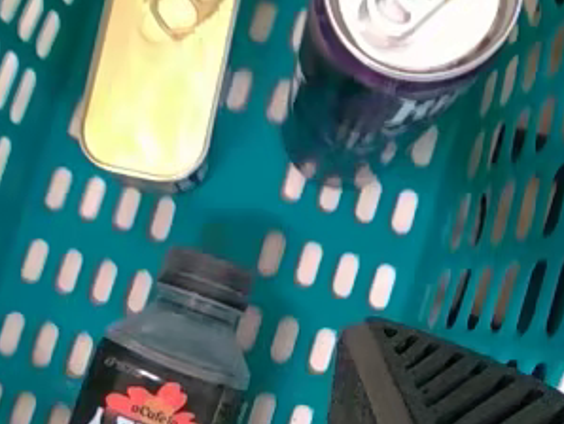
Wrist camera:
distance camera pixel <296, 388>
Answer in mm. 347 mm.
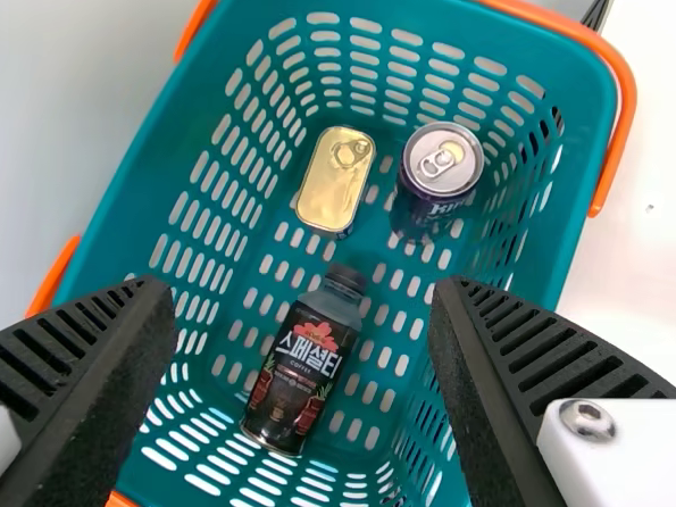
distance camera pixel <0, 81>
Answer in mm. 362 mm.
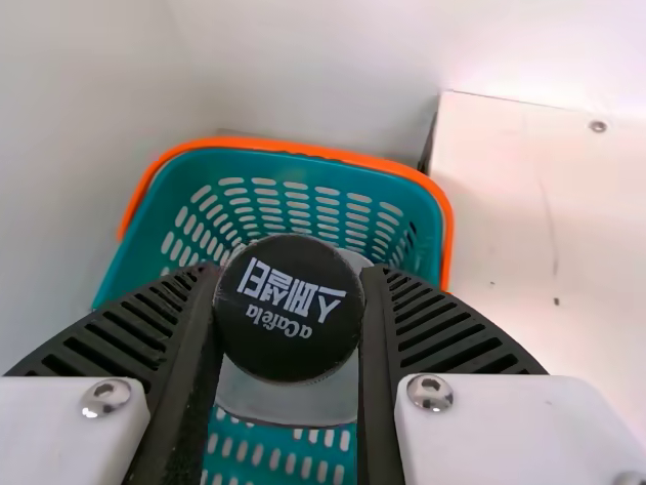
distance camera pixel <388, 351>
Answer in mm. 86 mm.
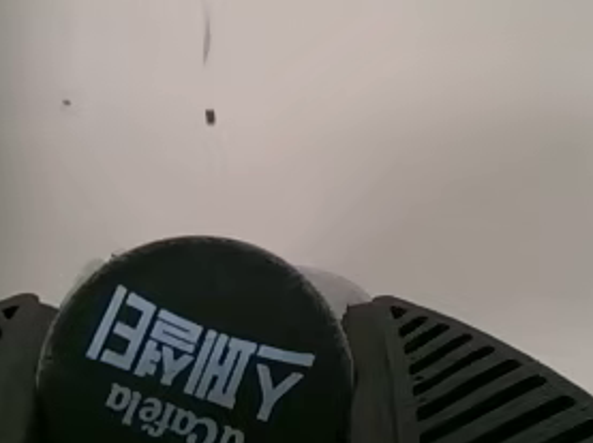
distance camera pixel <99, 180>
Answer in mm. 326 mm.
